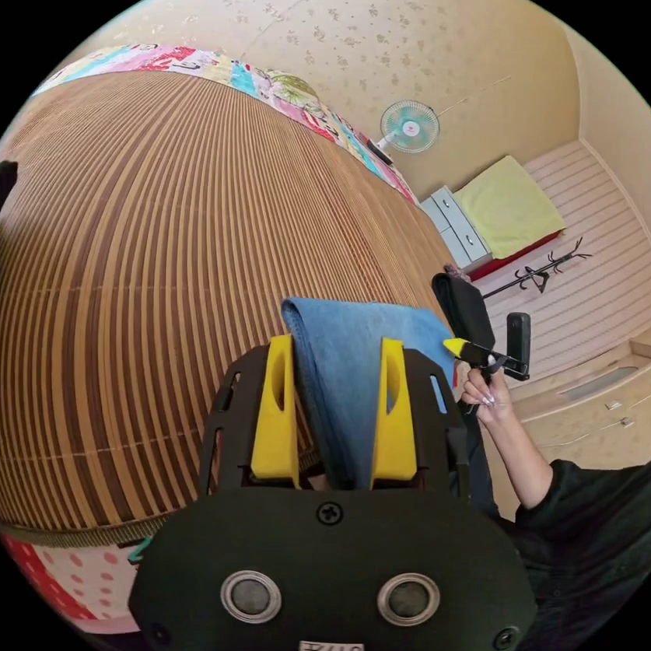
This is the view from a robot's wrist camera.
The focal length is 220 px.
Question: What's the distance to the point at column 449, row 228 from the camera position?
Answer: About 86.0in from the camera.

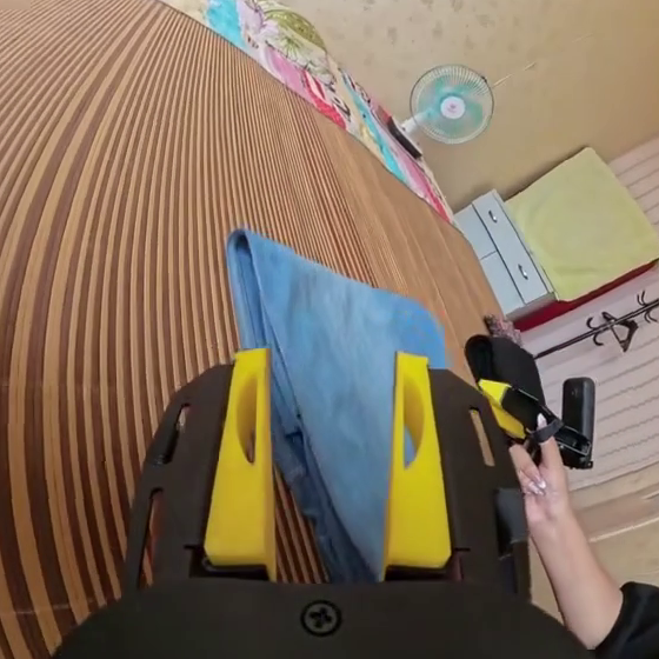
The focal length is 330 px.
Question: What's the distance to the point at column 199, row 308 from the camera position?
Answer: About 10.4in from the camera.

